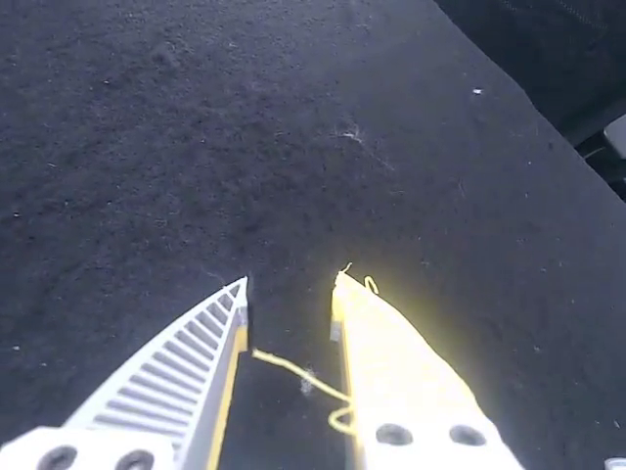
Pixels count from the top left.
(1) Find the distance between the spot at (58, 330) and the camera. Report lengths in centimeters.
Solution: 15.5
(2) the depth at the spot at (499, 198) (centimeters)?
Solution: 30.1
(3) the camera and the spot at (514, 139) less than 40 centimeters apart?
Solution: yes
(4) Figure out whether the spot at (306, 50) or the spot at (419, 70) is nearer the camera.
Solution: spot at (306, 50)
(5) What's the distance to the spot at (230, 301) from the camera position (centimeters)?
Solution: 13.2
